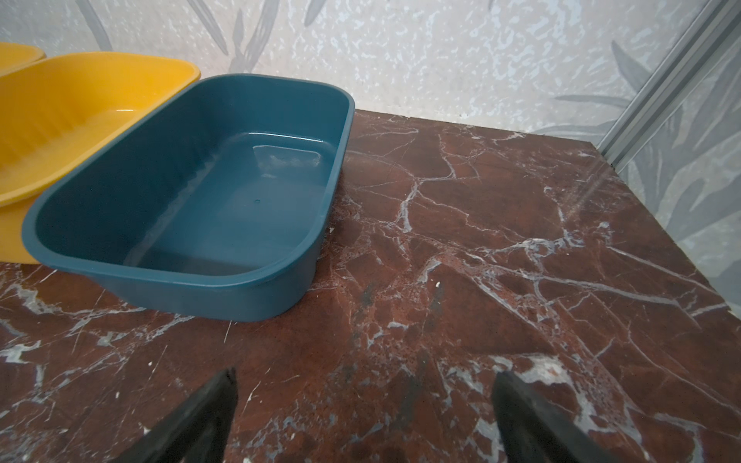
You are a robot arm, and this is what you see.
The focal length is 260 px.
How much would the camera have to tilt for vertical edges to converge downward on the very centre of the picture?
~43 degrees.
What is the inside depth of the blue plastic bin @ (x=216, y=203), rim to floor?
~2.4in.
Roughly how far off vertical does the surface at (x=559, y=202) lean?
~90 degrees.
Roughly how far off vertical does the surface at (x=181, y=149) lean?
~5 degrees.
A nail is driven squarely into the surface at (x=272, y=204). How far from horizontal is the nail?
~89 degrees.
